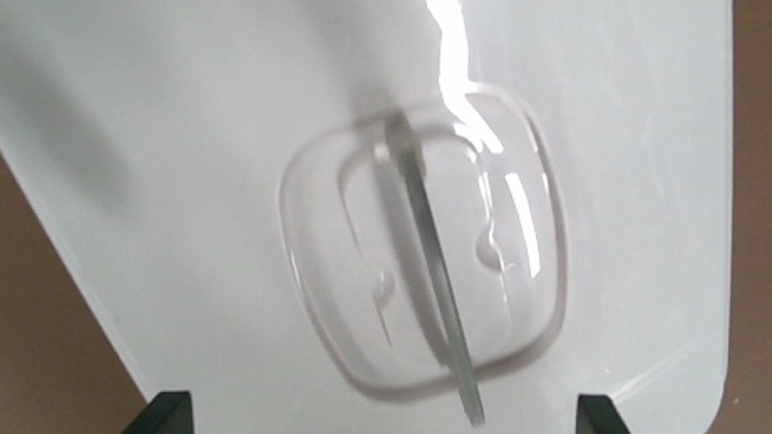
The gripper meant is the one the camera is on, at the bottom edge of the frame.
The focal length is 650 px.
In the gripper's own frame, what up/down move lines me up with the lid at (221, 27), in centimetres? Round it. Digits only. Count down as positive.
-11
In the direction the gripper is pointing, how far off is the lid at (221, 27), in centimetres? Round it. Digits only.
3
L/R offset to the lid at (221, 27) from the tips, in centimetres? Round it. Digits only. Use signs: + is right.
-5
